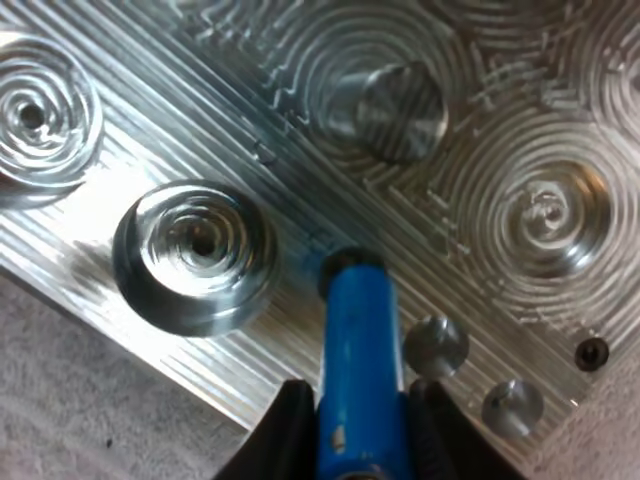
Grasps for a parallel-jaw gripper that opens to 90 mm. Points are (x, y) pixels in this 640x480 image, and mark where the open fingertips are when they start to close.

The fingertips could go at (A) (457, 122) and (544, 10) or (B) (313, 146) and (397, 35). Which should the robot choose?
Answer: B

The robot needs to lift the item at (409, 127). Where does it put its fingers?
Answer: [[350, 190], [405, 20]]

